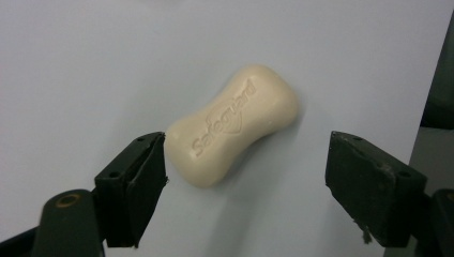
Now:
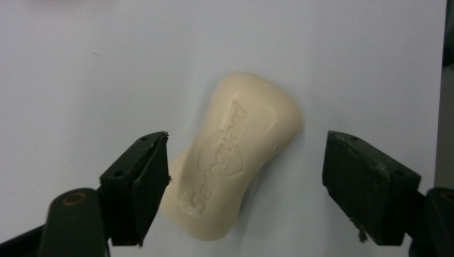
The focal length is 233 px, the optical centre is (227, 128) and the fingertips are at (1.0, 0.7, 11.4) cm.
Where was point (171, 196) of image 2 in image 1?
[179, 137]
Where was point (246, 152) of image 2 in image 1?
[247, 119]
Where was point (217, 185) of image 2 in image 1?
[217, 138]
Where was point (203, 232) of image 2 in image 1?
[194, 176]
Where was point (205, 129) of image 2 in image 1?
[221, 95]
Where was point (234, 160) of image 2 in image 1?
[235, 122]
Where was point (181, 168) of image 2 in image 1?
[194, 119]
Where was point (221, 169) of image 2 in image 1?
[223, 126]
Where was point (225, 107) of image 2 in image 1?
[240, 83]
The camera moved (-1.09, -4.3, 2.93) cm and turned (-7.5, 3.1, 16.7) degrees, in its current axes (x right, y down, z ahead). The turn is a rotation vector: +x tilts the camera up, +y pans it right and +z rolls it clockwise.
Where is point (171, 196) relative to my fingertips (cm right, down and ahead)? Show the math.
Same point in image 1: (179, 137)
Lens distortion: small
Corrected for the turn = (179, 137) rotated by (7.5, -3.1, -16.7) degrees = (166, 122)
Disparity in y = 122 - 196 = -74 px
Pixels from centre = 122 - 128 = -6 px
Depth = (focal length * move down - pixels from centre * move ahead) / disparity = (233 * (-4.3) - (-6) * 2.93) / (-74) = (-1001.9 - (-17.58)) / (-74) = -984.32 / (-74) = 13.3 cm
Right of the camera = (x - centre x) * depth / focal length = (171 - 227) * 13.3 / 233 = -3.2 cm
Down from the camera = (y - centre y) * depth / focal length = (196 - 128) * 13.3 / 233 = 3.9 cm
From the fingertips = (right, down, depth) - fingertips = (-3.2, 3.9, 13.3) - (1.0, 0.7, 11.4) = (-4.2, 3.2, 1.9) cm
Between the fingers? no
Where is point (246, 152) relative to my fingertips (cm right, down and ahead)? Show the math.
Same point in image 1: (247, 119)
Lens distortion: small
Corrected for the turn = (247, 119) rotated by (7.5, -3.1, -16.7) degrees = (227, 85)
Disparity in y = 85 - 152 = -67 px
Pixels from centre = 85 - 128 = -43 px
Depth = (focal length * move down - pixels from centre * move ahead) / disparity = (233 * (-4.3) - (-43) * 2.93) / (-67) = (-1001.9 - (-125.99)) / (-67) = -875.91 / (-67) = 13.1 cm
Right of the camera = (x - centre x) * depth / focal length = (246 - 227) * 13.1 / 233 = 1.1 cm
Down from the camera = (y - centre y) * depth / focal length = (152 - 128) * 13.1 / 233 = 1.3 cm
From the fingertips = (right, down, depth) - fingertips = (1.1, 1.3, 13.1) - (1.0, 0.7, 11.4) = (0.1, 0.6, 1.7) cm
Between the fingers? maybe
